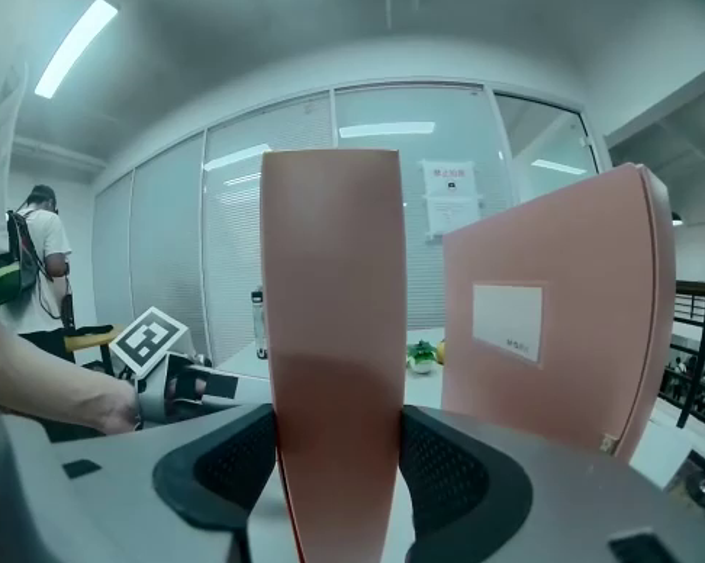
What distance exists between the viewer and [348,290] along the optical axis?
84mm

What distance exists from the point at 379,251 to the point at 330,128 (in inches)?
64.90

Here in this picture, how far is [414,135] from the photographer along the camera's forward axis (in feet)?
4.227

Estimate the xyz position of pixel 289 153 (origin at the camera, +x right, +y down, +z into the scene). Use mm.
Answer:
(-24, -52, 79)

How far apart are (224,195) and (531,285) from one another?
1.837 m

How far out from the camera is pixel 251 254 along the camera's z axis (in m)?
1.432

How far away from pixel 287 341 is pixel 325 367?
0.019 meters

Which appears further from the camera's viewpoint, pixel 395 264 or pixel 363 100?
pixel 363 100

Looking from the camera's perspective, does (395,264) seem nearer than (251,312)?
Yes

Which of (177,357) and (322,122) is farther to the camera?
(322,122)

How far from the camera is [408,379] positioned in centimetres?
53.5

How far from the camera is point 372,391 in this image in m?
0.088

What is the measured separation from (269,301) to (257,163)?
1727mm

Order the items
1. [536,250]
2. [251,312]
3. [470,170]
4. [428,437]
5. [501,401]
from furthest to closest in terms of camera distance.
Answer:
[251,312]
[470,170]
[501,401]
[536,250]
[428,437]

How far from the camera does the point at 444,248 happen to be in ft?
0.965

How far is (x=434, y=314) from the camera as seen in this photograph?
1.310 metres

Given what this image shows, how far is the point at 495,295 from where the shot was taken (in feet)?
0.623

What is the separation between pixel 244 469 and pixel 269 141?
1.833 metres

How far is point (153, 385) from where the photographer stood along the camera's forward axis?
0.132m

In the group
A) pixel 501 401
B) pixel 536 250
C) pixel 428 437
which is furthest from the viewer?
pixel 501 401

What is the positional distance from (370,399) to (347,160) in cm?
10.0

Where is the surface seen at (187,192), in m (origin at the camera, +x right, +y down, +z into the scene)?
(-1.360, -0.779, 1.498)

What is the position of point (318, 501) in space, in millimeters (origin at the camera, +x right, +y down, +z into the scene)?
(-16, 119, 85)
